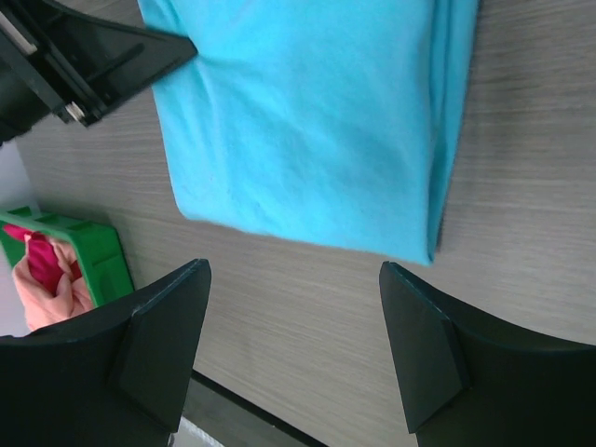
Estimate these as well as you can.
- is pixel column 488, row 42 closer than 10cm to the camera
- no
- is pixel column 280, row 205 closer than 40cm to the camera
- yes
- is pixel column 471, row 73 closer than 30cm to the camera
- yes
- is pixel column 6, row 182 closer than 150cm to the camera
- yes
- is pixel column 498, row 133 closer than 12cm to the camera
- no
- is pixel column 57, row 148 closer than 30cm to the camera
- no
